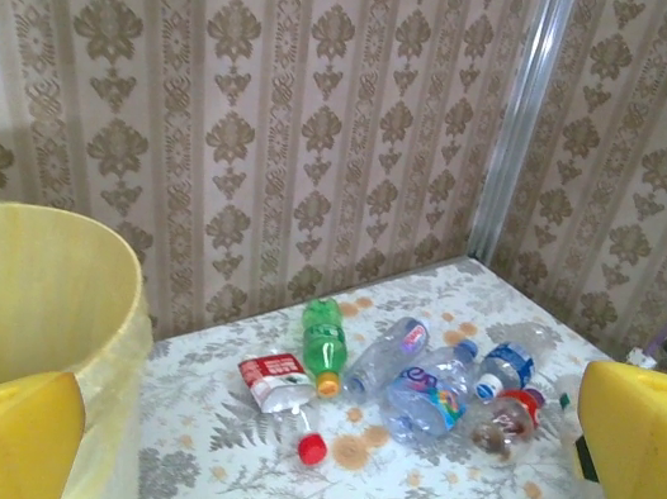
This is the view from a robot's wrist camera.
**Viewed in portrait after an anticlockwise quarter-turn, does the bin at (29, 289) lie toward the top or bottom?**
bottom

**From the viewpoint of someone facing the lens, which side is the green bottle at (322, 342) on when compared to the white cap at (488, 386), left or right?**
right

**To crop this photo so the green bottle at (322, 342) stays in but the white cap at (488, 386) is cut off, which side should I trim from, left or right?**
right

